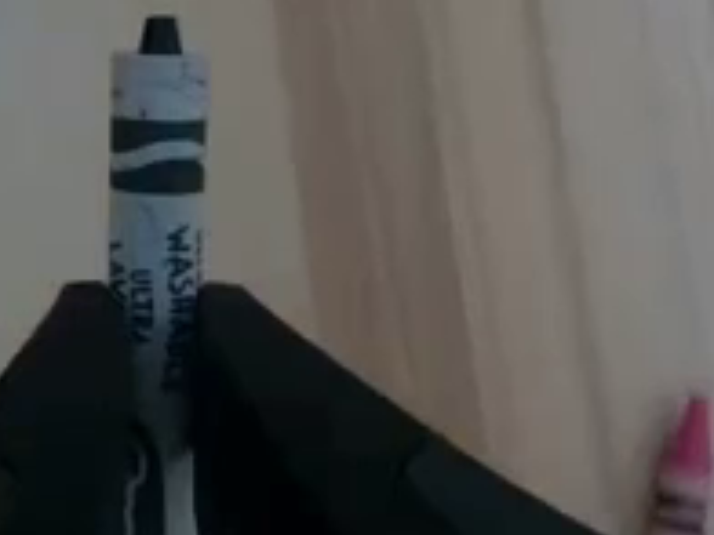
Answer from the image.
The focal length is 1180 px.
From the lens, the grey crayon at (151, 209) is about ninety-nine millimetres away.
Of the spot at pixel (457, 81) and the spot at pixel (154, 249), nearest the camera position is the spot at pixel (154, 249).
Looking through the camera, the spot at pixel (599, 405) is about two hundred thirty-six millimetres away.
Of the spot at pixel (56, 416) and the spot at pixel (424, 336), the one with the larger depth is the spot at pixel (424, 336).
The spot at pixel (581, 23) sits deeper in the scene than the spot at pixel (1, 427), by one hundred sixty-two millimetres.
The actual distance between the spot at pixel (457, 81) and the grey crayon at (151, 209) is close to one hundred thirty-five millimetres.
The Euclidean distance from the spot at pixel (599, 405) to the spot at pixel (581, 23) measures seventy millimetres.
